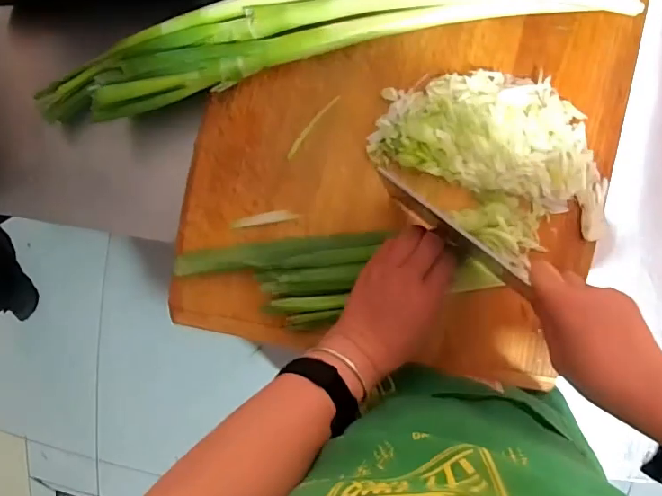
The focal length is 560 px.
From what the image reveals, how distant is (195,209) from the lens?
1.859 feet

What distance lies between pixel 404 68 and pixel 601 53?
0.21 meters

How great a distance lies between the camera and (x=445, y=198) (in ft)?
1.80

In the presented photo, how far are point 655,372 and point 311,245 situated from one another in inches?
13.27

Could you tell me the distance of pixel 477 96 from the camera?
52.7 cm

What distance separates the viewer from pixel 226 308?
565 millimetres

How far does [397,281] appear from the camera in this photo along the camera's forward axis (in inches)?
18.90

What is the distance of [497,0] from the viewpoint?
0.51 m

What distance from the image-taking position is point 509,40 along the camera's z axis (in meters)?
0.54

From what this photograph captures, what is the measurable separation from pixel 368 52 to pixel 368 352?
0.30 m

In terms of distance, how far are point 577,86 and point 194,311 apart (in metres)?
0.47

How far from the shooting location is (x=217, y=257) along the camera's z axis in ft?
1.81

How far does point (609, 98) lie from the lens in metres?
0.53

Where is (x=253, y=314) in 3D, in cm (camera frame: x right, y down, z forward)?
(-8.0, 6.5, 56.3)

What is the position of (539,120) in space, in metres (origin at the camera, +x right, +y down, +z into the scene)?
(0.200, -0.133, 0.517)

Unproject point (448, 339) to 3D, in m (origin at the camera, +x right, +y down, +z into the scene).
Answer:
(0.121, 0.094, 0.559)

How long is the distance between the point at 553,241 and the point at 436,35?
252 millimetres
